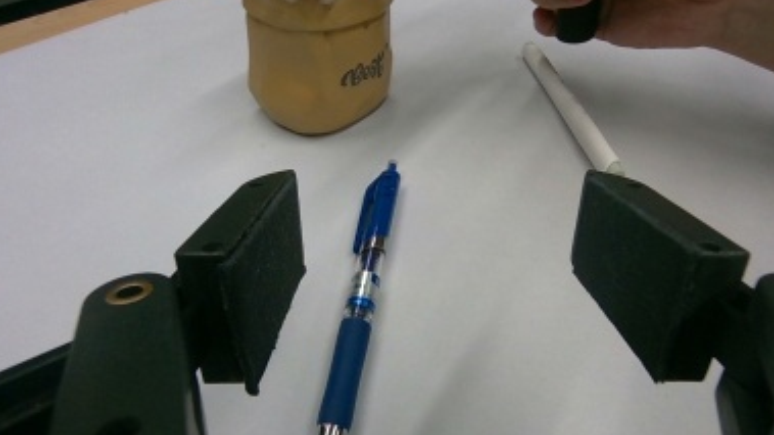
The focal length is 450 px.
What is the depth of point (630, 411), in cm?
15.6
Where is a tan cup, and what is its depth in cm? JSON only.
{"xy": [319, 60], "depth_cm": 22.3}
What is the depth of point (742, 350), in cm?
7.2
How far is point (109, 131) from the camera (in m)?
0.251
